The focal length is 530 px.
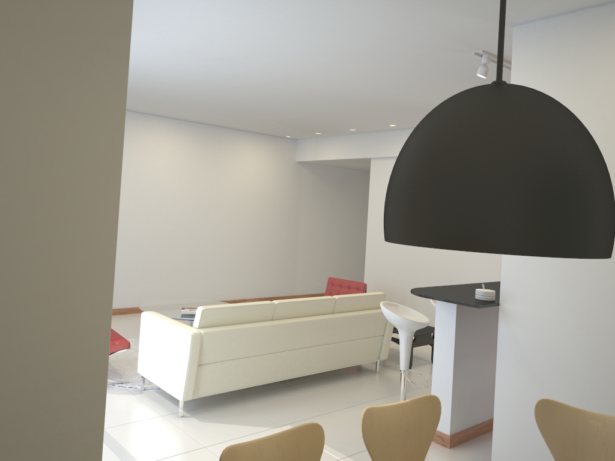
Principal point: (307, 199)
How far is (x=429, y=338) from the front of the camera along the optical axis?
255 inches

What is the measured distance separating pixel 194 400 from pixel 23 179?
3.34 m

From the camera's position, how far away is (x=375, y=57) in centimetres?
477

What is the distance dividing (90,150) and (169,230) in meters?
6.73

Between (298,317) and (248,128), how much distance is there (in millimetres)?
5030

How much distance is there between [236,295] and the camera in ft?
31.9

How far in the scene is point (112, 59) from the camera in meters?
2.31

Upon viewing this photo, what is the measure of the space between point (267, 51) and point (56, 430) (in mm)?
3517

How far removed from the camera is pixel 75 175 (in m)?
2.23

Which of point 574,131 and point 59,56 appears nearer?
point 574,131

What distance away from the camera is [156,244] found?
8.67 meters

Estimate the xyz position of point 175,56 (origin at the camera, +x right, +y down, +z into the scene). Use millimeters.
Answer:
(-1274, -1377, 5116)

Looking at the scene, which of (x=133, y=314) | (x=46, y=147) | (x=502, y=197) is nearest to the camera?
(x=502, y=197)

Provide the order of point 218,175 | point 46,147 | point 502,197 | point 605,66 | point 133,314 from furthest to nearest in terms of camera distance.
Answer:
point 218,175, point 133,314, point 605,66, point 46,147, point 502,197

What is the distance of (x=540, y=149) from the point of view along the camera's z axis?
1.21 meters

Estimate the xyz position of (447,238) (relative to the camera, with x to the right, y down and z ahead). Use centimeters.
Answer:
(33, 9, 124)

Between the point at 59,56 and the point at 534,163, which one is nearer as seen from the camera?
the point at 534,163

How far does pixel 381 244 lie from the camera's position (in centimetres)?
886

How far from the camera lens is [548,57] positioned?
11.8 feet

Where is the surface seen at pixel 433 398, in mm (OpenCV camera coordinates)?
(630, 995, 2648)

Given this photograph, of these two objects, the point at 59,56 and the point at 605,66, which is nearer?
the point at 59,56

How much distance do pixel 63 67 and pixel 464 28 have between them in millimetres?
2864

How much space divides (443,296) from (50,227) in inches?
109
